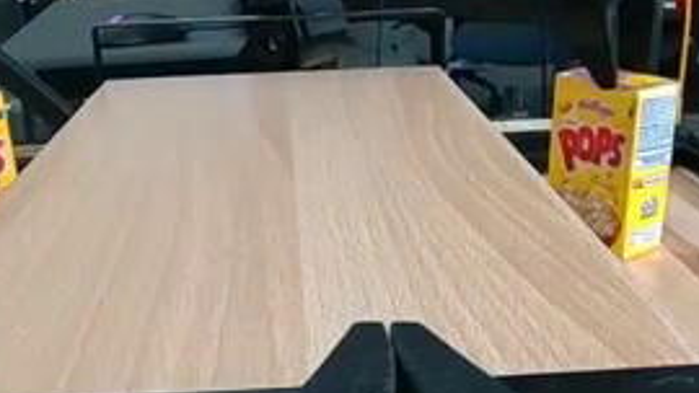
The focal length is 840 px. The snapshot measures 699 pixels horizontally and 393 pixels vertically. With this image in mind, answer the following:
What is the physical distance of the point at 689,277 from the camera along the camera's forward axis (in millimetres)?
562

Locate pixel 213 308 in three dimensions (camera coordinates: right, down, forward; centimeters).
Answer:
(-3.6, 2.9, 21.6)

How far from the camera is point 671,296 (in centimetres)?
53.9

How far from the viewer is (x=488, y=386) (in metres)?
0.084

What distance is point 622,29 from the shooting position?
59.6 centimetres

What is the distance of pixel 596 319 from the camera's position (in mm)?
205

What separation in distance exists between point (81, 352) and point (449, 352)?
126mm

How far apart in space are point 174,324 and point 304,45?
520 millimetres

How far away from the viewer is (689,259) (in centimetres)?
58.8

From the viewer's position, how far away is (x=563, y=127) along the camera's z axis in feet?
2.022

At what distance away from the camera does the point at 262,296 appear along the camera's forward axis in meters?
0.221

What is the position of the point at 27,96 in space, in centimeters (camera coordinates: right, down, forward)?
(-28.1, -8.6, 71.4)

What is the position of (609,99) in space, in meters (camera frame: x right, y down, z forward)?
(0.176, -0.066, 0.579)

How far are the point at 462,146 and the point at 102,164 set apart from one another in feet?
0.479

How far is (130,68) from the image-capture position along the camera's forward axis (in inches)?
41.99
